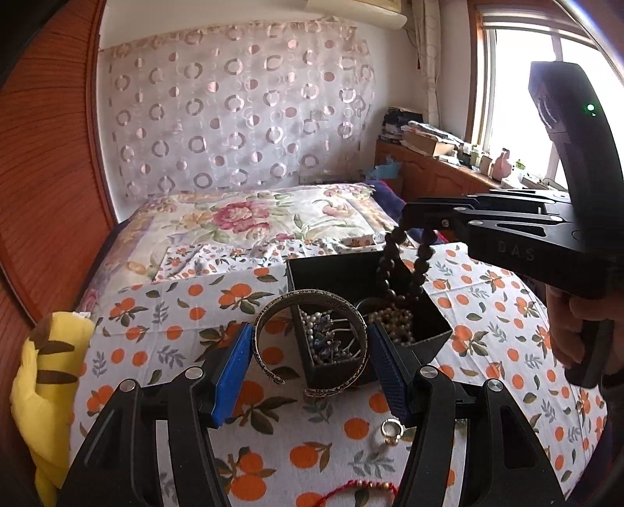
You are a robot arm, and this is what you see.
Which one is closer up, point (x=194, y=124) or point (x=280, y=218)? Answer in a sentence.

Of point (x=194, y=124) and point (x=280, y=218), the one in front from the camera's view is point (x=280, y=218).

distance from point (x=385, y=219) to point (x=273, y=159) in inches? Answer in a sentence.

From point (x=385, y=219) to point (x=273, y=159) it is 48.9 in.

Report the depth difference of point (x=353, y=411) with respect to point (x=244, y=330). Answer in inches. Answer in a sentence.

From the viewpoint, point (x=353, y=411) is farther than point (x=244, y=330) by approximately 2.7 in.

